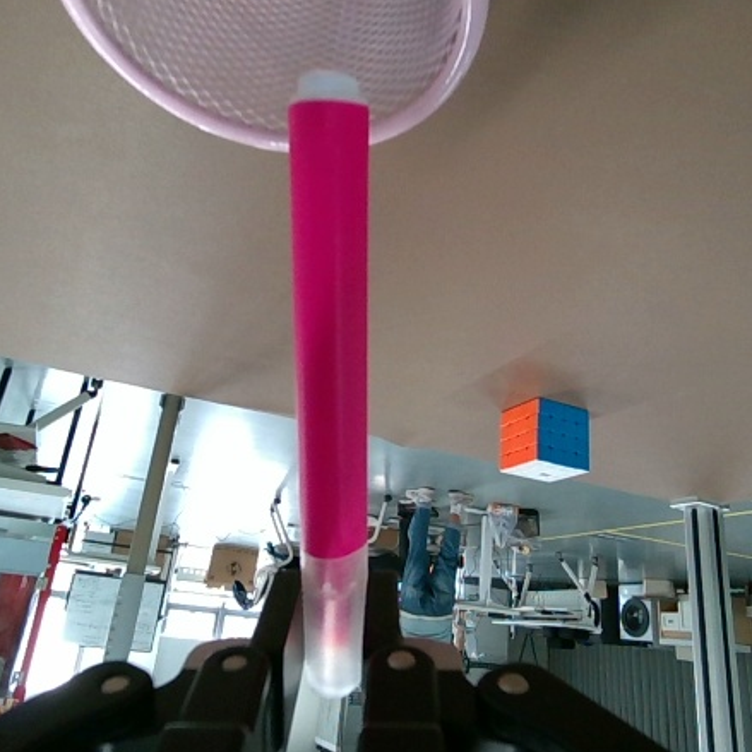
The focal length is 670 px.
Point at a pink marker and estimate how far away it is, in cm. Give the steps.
Pixel: (331, 369)
Opposite edges: (297, 385), (367, 385)
Apparent size = 367 - 297 = 70 px
True size ≈ 1.3 cm
Depth = focal length * true size / apparent size = 670 * 1.3 / 70 = 12.4 cm
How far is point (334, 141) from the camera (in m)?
0.109
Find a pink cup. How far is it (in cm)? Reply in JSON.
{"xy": [405, 69], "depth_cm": 16.4}
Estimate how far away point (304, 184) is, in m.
0.112
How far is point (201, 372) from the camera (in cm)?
62.0
